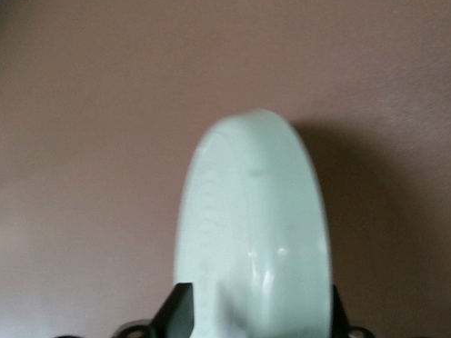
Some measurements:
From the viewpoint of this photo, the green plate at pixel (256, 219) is 5.0 inches away.
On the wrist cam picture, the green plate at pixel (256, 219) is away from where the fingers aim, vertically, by 1.8 inches up.
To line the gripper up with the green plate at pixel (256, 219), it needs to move 0.1 inches right.
